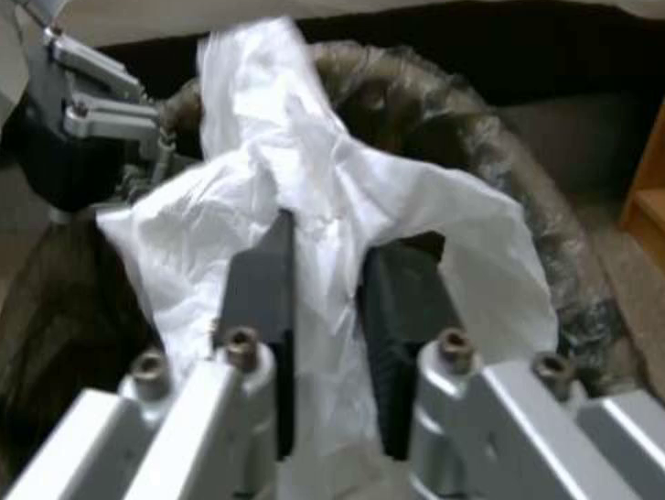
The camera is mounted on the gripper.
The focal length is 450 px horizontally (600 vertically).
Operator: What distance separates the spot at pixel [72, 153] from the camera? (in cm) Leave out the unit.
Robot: 17.1
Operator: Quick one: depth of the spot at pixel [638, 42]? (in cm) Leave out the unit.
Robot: 74.8
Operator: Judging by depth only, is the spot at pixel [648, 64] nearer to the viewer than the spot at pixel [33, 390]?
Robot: No
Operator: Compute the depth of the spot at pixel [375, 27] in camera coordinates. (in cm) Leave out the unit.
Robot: 64.5
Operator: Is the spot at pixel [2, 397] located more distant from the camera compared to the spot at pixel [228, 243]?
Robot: Yes
